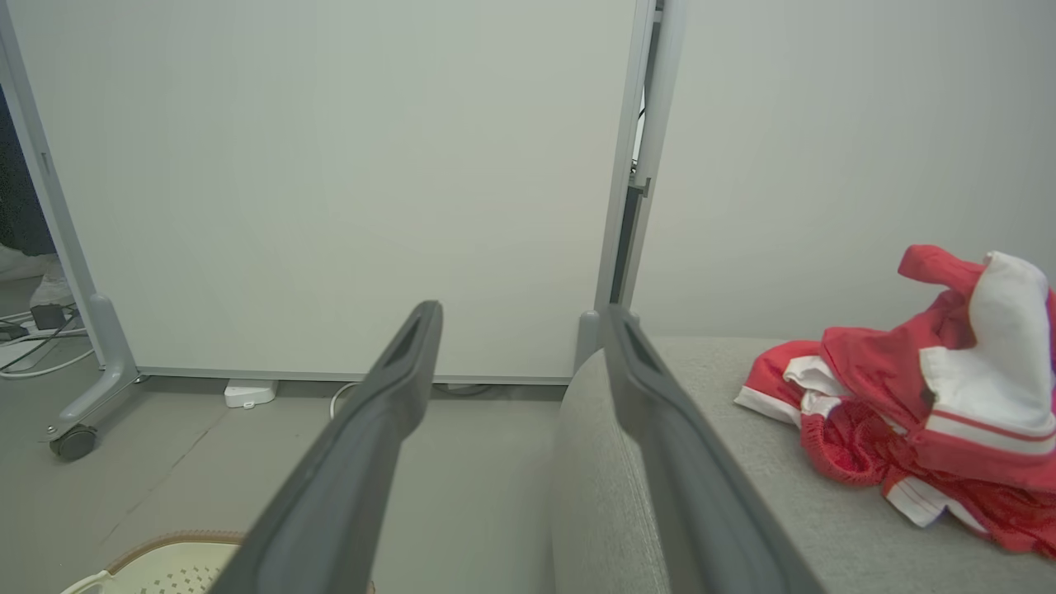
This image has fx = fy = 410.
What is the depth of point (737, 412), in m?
0.35
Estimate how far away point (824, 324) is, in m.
0.82
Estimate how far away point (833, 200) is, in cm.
71.4
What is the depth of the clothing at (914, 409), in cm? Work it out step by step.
Actual size ~ 16.9 cm
Edge pixels: (889, 502), (956, 257)
Apparent size = sqrt((956 - 889)**2 + (502 - 257)**2) = 254 px
Depth = focal length * actual size / apparent size = 410 * 16.9 / 254 = 27.3 cm
